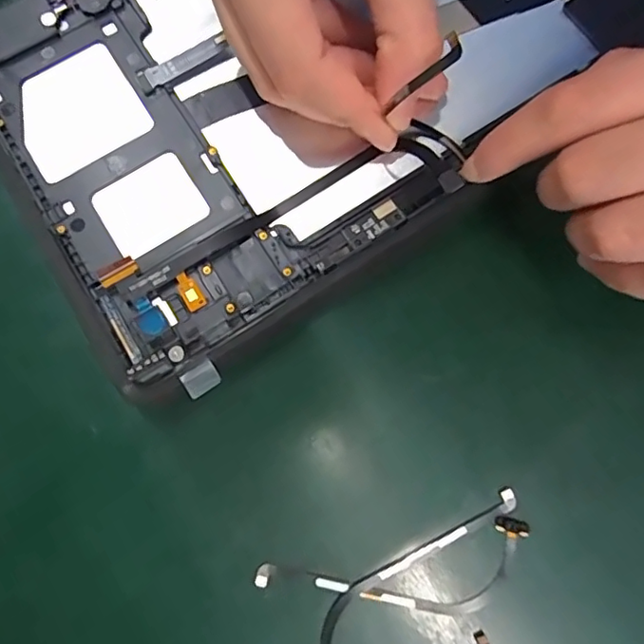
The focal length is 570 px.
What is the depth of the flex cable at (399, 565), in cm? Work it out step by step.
Endpoints: (255, 588), (530, 529)
Actual size ≈ 8.9 cm
Size in pixels = sqrt((530 - 255)^2 + (588 - 529)^2) = 281 px
Depth = focal length * actual size / size in pixels = 570 * 8.9 / 281 = 18.1 cm
